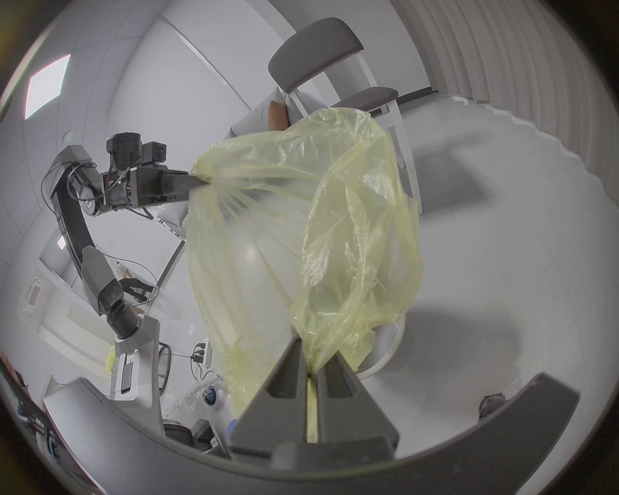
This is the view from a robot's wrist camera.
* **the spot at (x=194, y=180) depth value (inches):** 6.6
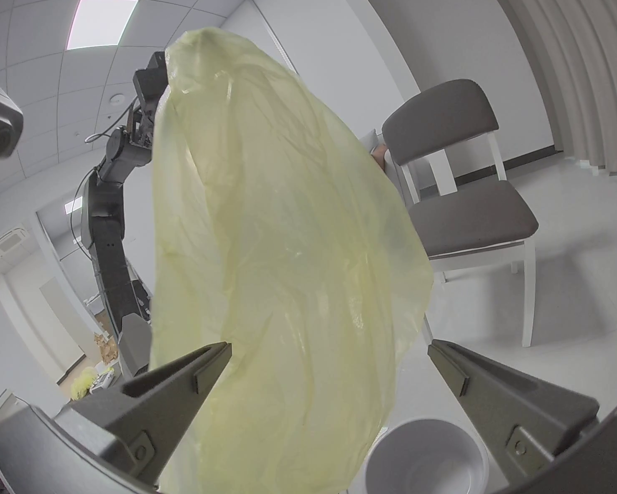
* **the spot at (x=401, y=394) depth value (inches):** 23.1
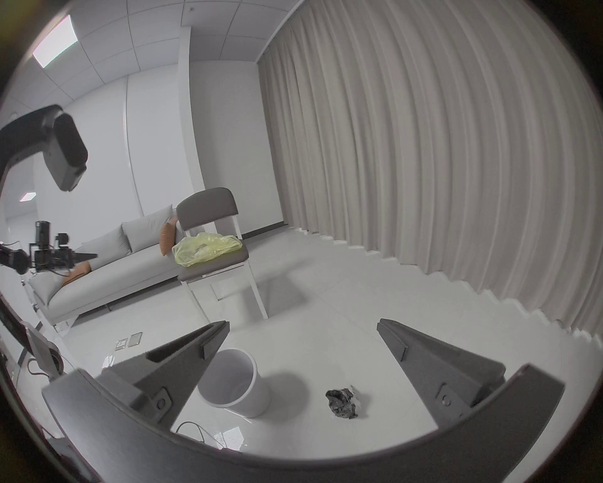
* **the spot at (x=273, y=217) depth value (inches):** 103.7
